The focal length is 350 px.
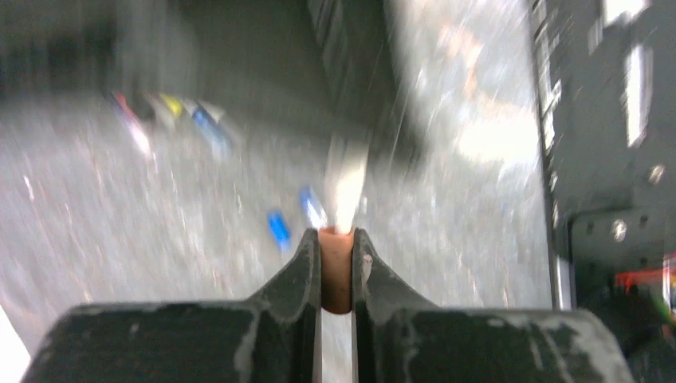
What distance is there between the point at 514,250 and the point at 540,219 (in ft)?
0.12

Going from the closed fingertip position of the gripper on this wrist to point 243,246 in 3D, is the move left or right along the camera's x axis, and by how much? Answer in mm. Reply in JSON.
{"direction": "left", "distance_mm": 108}

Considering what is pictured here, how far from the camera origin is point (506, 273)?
335 millimetres

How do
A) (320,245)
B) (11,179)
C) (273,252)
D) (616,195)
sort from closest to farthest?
1. (320,245)
2. (616,195)
3. (273,252)
4. (11,179)

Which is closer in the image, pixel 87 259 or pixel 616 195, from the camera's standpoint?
pixel 616 195

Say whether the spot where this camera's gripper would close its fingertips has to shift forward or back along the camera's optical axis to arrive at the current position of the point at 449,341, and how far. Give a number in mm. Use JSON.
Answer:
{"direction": "back", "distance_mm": 117}

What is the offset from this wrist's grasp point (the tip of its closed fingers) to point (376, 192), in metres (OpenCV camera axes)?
(0.034, -0.018, 0.183)

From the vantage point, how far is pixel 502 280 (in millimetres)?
338

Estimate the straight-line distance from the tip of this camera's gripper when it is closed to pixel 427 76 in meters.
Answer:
0.20

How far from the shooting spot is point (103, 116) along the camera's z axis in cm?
35.8

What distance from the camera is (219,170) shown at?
1.160ft

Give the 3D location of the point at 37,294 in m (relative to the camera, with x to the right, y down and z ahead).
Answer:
(-0.412, 0.136, 0.459)

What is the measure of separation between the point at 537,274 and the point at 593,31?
8.42 inches

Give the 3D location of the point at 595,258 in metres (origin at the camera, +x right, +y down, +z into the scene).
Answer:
(0.229, 0.060, 0.309)

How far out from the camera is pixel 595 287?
30.9 cm

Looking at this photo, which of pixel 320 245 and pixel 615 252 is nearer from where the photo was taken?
pixel 320 245

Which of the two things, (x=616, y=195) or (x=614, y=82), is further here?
(x=616, y=195)

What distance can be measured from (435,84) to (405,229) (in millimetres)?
137

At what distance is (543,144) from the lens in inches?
11.54

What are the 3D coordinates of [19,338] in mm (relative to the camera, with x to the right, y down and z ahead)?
(-467, 210, 493)

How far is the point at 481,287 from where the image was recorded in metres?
0.34

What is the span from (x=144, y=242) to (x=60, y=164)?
0.13 metres

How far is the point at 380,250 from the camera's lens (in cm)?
35.1

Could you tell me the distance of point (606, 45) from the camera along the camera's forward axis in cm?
26.3

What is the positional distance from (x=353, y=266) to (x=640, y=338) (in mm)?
262

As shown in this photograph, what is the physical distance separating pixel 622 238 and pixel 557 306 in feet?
0.29

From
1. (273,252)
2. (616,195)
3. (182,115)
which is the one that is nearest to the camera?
(616,195)
